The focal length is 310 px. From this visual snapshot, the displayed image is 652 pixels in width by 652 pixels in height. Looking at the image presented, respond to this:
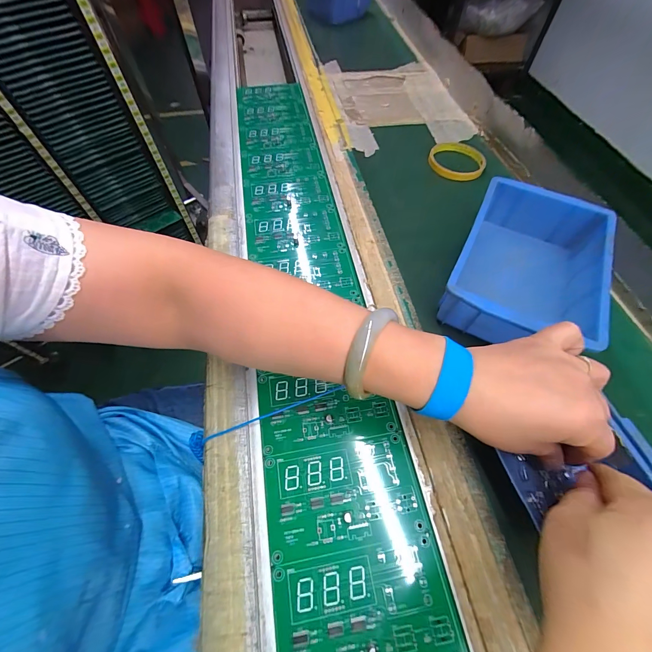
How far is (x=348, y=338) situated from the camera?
0.205 m

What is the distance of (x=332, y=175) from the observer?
45.9 centimetres

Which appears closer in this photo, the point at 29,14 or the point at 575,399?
the point at 575,399

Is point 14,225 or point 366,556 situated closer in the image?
point 14,225

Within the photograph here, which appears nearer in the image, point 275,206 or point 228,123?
point 275,206

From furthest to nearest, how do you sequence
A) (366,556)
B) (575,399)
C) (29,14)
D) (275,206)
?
(29,14)
(275,206)
(366,556)
(575,399)

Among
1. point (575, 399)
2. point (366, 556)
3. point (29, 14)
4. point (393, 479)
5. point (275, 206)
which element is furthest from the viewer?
point (29, 14)

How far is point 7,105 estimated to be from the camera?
20.55 inches

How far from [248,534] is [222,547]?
0.78 inches

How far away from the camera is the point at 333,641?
20.6cm

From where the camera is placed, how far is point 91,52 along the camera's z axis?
1.796ft

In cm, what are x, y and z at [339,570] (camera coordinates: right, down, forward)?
(1.0, 17.9, 22.4)

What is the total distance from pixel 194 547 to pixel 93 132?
78.4 cm

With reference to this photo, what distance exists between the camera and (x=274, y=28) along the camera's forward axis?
113.3 cm

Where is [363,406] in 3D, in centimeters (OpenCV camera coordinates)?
(3.5, 7.4, 28.5)

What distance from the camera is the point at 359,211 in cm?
40.9

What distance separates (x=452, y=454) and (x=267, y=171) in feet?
1.494

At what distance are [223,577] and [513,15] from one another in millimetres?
2751

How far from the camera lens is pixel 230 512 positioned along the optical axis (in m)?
0.234

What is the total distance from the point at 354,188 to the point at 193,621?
0.544 m

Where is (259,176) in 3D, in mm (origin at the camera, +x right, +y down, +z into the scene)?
(-102, -229, 469)

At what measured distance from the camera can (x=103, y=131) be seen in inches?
25.34

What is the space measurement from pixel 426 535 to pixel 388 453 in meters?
0.063
